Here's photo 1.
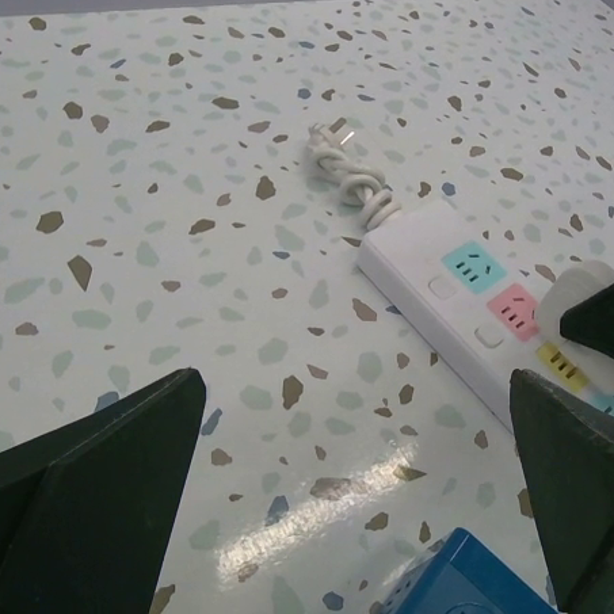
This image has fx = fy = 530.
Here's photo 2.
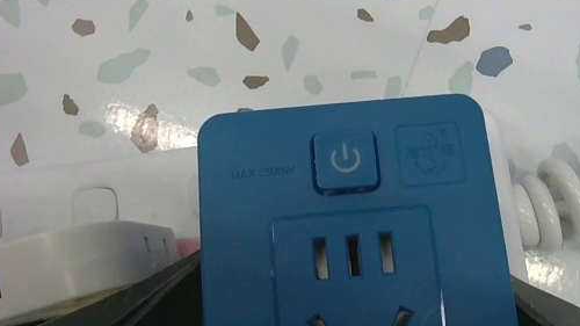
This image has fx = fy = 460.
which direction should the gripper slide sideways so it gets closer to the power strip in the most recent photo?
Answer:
Left.
